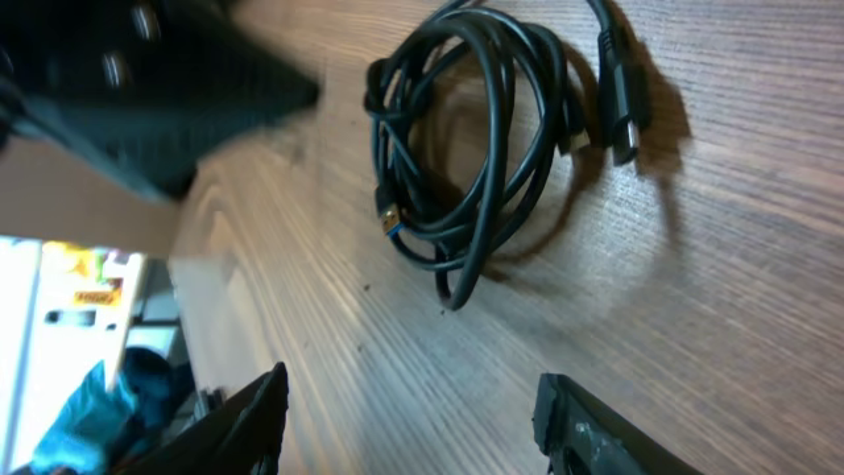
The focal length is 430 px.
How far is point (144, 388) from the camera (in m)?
1.96
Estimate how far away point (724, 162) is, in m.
0.13
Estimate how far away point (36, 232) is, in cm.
62.3
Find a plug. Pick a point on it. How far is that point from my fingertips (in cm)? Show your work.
Where the fingertips would meet: pixel (416, 393), depth ≈ 9.5 cm
Plug: pixel (623, 83), depth ≈ 13.8 cm
Forward = object depth − fingertip depth = 13.8 − 9.5 = 4.3 cm
Right of the fingertips ≈ 6.7 cm
Down from the fingertips ≈ -8.5 cm
Straight-line distance = √(forward² + right² + down²) = √(4.3² + 6.7² + (-8.5)²) = 11.6 cm
